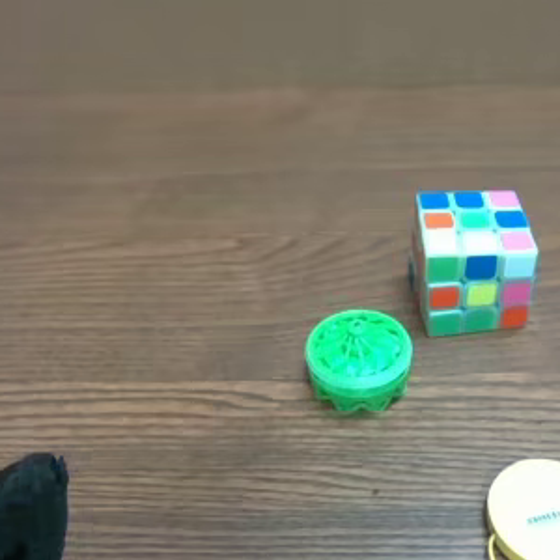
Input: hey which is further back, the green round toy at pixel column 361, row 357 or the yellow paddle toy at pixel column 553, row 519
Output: The green round toy
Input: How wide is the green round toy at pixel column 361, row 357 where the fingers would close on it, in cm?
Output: 5.1 cm
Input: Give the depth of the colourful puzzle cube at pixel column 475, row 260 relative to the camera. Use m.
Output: 0.300 m
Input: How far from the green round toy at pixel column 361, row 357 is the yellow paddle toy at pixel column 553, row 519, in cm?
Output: 10.9 cm
